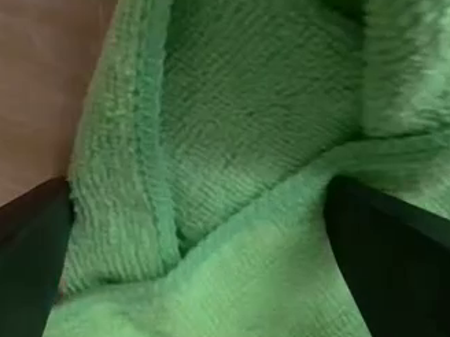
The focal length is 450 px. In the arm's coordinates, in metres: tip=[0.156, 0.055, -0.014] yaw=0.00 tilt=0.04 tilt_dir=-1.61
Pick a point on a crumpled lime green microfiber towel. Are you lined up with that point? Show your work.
Crumpled lime green microfiber towel: at (262, 119)
Where the gripper would land: (203, 196)
Error right in the picture ≈ 0.011 m
Error up in the picture ≈ 0.023 m
Picture right, in the arm's axes = (cos(yaw), sin(yaw)) = (cos(0.00), sin(0.00)) = (1.000, 0.000)
Picture up, in the arm's axes = (-sin(yaw), cos(yaw)) = (0.000, 1.000)
Move = error right · picture right + error up · picture up = 0.011 · (1.000, 0.000) + 0.023 · (0.000, 1.000) = (0.011, 0.023) m
Target = tip + move = (0.156, 0.055) + (0.011, 0.023) = (0.167, 0.078) m
Length of the move = √(0.011² + 0.023²) = 0.025 m
Lined up (within 0.02 m)? 0.025 ≥ 0.02, so no
